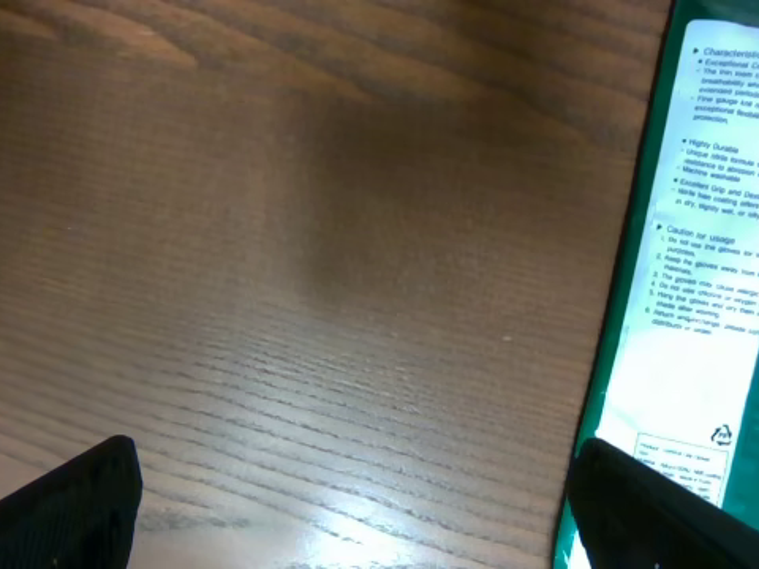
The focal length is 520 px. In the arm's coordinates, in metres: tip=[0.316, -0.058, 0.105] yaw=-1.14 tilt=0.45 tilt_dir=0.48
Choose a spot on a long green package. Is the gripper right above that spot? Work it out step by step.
Long green package: pixel (720, 400)
Spot straight below the gripper: (354, 366)
Gap right in the picture ≈ 0.137 m
Gap up in the picture ≈ -0.008 m
Picture right, in the arm's axes = (cos(yaw), sin(yaw)) = (cos(-1.14), sin(-1.14)) = (0.418, -0.909)
Picture up, in the arm's axes = (-sin(yaw), cos(yaw)) = (0.909, 0.418)
Move = gap right × picture right + gap up × picture up = 0.137 × (0.418, -0.909) + (-0.008) × (0.909, 0.418) = (0.050, -0.128) m
Target = tip + move = (0.316, -0.058) + (0.050, -0.128) = (0.366, -0.186) m
Distance to move = √(0.050² + (-0.128)²) = 0.137 m
Lined up (within 0.02 m)? 0.137 ≥ 0.02, so no
